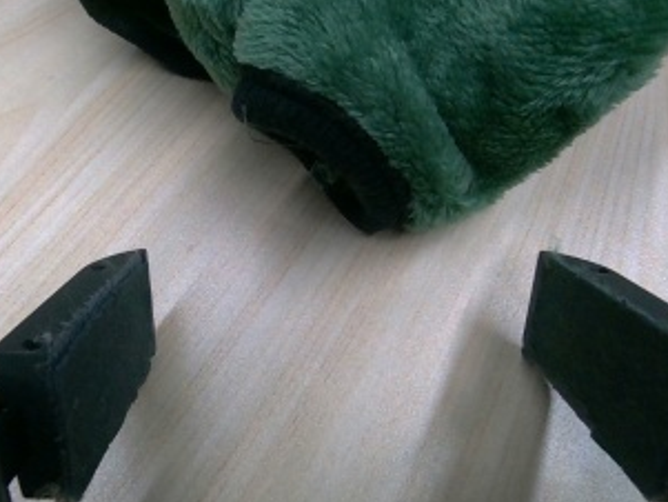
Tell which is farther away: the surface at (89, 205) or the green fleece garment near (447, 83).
surface at (89, 205)
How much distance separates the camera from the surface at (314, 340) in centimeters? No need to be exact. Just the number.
10
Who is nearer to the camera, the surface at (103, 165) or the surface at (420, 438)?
surface at (420, 438)
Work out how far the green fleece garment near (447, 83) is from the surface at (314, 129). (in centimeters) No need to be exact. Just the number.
3
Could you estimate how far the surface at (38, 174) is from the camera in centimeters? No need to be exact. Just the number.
12
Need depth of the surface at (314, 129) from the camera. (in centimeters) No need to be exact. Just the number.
8
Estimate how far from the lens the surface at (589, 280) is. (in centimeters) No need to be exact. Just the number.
8
